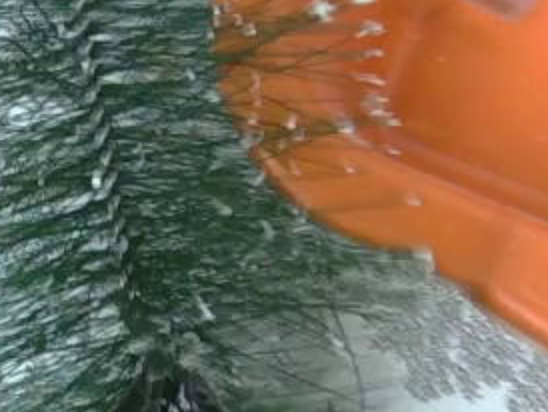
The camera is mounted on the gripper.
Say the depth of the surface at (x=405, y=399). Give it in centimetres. 26
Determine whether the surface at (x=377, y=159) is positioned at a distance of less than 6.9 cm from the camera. No.
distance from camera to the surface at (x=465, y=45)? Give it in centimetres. 26
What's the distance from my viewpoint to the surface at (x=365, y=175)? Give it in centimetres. 16
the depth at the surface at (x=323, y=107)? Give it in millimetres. 165
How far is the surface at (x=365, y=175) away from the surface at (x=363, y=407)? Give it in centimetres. 12
